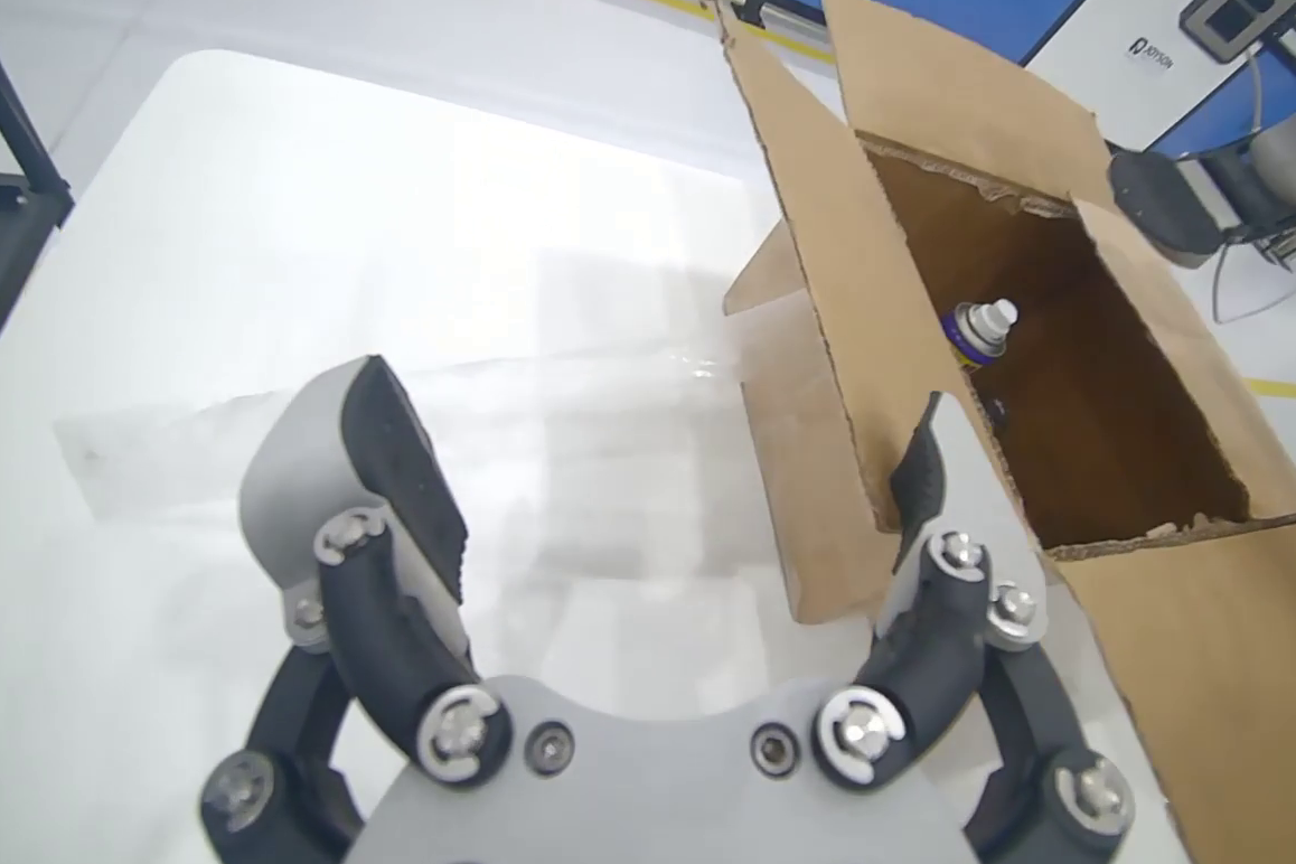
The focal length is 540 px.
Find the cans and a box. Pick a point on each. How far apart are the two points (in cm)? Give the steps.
Cans: pixel (982, 329), depth ≈ 34.0 cm
Box: pixel (1189, 588), depth ≈ 19.6 cm
Difference in the image plane ≈ 11.3 cm
Depth difference = 34.0 − 19.6 = 14.4 cm
Straight-line distance = √(difference in the image plane² + depth difference²) = √(11.3² + 14.4²) = 18.3 cm
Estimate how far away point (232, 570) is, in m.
0.227
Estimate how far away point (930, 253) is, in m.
0.380
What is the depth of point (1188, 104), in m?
2.903
